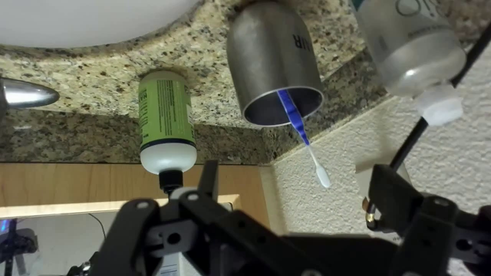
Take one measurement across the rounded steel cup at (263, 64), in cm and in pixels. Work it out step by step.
Real span ≈ 8.4 cm
Opposite edges: (231, 73), (313, 52)
Span in the image = sqrt((313 - 231)^2 + (73 - 52)^2) = 85 px
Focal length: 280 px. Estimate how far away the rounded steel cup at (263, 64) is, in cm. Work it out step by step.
Distance = focal length * real span / span in the image = 280 * 8.4 / 85 = 27.7 cm
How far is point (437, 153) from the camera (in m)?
0.323
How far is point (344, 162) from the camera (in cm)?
43.3
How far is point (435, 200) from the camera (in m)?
0.117
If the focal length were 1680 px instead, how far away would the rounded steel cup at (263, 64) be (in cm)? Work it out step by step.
Distance = focal length * real span / span in the image = 1680 * 8.4 / 85 = 166.0 cm
